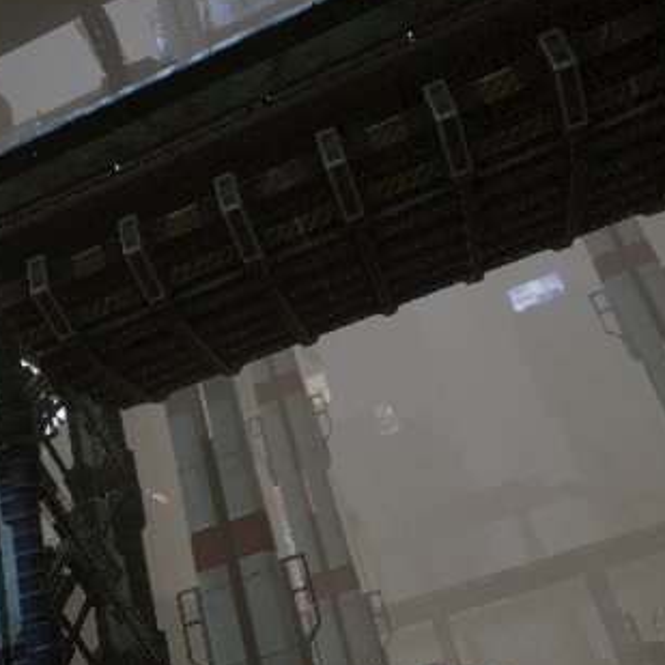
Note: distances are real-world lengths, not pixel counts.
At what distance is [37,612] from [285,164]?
239 inches

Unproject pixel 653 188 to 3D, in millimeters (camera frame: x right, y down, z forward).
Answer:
(4194, -1786, 9661)

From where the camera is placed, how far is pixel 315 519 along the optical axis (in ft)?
90.9

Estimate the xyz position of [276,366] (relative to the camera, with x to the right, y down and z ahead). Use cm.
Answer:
(-258, 176, 3133)

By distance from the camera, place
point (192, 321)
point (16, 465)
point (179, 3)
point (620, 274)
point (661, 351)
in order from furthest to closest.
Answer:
point (179, 3), point (620, 274), point (661, 351), point (192, 321), point (16, 465)

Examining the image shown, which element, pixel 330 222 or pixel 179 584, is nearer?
pixel 330 222

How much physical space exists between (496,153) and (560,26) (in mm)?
1488

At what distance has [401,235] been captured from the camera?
9.26m

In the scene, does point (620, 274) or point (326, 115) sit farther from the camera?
point (620, 274)

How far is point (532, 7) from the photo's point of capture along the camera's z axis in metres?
8.53

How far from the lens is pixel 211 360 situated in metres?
10.1

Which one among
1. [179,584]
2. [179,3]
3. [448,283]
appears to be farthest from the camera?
[179,584]

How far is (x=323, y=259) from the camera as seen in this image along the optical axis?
901cm

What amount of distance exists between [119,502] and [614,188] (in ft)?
27.2

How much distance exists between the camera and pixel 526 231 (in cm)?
976

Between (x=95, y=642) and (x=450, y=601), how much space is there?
35354 millimetres

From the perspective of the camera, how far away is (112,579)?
930cm

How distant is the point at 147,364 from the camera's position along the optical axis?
9.94 meters

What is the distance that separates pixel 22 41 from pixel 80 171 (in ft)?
69.9

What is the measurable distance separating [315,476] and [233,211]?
21435mm

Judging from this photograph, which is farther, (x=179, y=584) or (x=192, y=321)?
(x=179, y=584)

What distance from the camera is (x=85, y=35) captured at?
4632cm

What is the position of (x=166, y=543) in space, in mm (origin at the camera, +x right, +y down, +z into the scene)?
(-16138, 20610, 63757)
